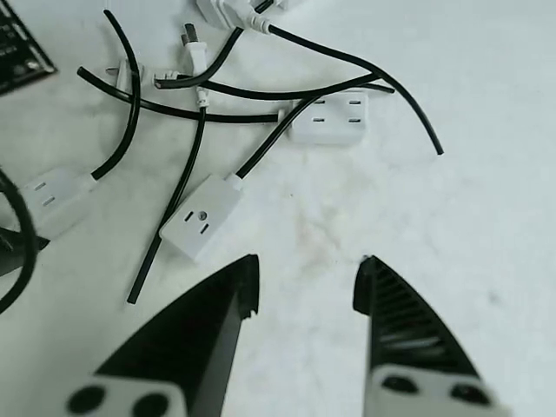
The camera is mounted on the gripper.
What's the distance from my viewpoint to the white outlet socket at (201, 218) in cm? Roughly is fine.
23 cm.
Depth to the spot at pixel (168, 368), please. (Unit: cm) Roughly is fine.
8 cm.
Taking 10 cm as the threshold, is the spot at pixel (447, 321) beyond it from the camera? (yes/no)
Yes.
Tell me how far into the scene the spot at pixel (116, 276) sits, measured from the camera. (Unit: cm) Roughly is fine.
24 cm.
